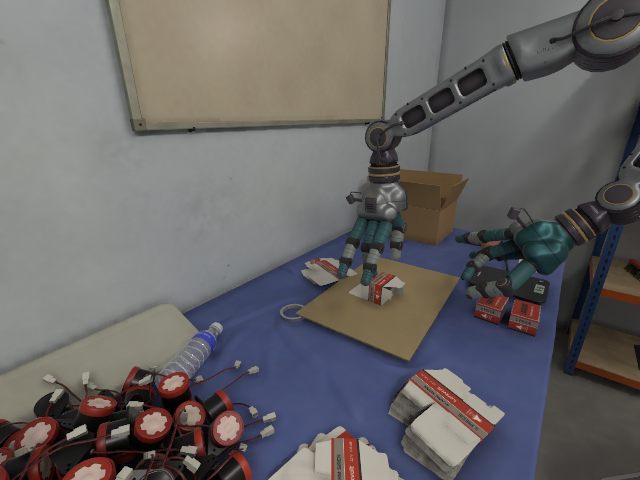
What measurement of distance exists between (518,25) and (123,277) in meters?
2.229

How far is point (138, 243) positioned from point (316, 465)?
63.1 cm

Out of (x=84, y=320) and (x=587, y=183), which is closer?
(x=84, y=320)

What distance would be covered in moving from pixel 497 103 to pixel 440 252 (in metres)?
1.182

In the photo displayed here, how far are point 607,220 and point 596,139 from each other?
138.5cm

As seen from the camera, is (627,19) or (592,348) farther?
(592,348)

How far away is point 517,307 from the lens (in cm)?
85.6

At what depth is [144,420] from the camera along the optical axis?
1.626 feet

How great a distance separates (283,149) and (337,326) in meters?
0.630

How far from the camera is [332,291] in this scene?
101.2 cm

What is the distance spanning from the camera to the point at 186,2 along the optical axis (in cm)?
74.8

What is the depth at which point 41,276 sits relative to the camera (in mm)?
649

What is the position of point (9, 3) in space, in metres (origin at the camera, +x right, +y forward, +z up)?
(-0.522, 0.537, 0.398)

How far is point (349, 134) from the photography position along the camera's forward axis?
1.409 m

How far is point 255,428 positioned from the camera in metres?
0.582

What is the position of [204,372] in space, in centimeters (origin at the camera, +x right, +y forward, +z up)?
(-25.7, 71.2, -29.5)

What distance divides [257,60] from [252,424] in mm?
935

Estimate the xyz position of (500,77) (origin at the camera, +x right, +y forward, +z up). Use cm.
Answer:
(35.6, 62.9, 32.0)

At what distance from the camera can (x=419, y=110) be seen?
2.404ft

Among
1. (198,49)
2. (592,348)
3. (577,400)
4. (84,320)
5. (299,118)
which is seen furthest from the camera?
(592,348)

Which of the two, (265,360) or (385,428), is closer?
(385,428)

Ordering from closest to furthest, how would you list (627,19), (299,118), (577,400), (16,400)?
(627,19) < (16,400) < (299,118) < (577,400)

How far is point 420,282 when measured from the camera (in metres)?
1.072
